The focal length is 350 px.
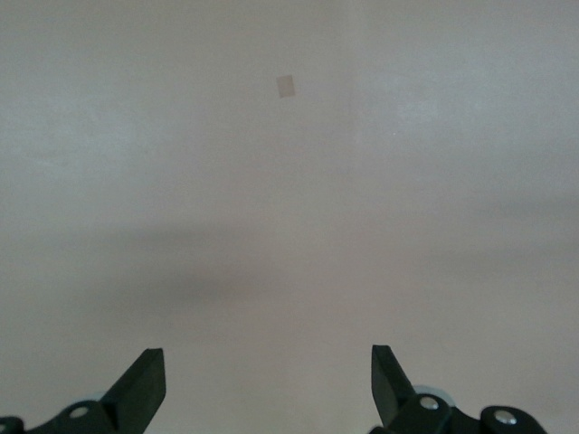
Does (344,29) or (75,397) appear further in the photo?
(75,397)

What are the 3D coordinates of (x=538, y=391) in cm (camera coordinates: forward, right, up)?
(60.3, 42.7, -29.7)

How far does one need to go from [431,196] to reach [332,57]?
0.847ft

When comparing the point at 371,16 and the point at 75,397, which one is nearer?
the point at 371,16

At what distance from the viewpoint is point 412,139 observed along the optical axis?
53.0cm

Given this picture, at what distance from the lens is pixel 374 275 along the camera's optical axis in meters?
0.57

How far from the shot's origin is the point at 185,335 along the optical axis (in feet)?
1.94

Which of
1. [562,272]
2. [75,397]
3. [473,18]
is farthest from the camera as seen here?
[75,397]

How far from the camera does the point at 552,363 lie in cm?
59.3

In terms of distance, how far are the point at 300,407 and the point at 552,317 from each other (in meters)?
0.45

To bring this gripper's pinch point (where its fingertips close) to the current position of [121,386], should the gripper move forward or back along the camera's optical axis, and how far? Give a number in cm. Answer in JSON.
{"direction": "back", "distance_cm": 4.6}

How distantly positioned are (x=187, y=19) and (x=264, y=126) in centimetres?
18.6

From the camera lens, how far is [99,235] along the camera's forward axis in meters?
0.56

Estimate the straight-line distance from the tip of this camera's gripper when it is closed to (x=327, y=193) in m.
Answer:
0.40

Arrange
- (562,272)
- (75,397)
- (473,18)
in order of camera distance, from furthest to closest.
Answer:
1. (75,397)
2. (562,272)
3. (473,18)

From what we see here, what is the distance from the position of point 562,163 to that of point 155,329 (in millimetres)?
704

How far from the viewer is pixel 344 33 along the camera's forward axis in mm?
504

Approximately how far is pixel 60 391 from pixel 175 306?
0.880 feet

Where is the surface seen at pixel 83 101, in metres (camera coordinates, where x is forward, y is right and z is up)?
(0.525, -0.315, 0.180)

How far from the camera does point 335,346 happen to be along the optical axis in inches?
23.33

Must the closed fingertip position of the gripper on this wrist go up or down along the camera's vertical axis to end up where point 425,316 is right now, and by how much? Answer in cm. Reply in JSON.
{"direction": "down", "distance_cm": 9.6}

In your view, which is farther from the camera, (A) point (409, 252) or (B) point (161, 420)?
(B) point (161, 420)

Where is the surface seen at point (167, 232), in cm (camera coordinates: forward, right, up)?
(56.0, -19.9, -1.9)

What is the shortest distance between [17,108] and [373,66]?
53.8 cm

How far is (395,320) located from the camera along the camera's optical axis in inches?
22.95

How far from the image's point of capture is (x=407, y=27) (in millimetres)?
502

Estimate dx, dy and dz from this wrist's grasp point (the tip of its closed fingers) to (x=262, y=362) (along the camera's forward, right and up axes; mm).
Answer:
(435, -40, -180)
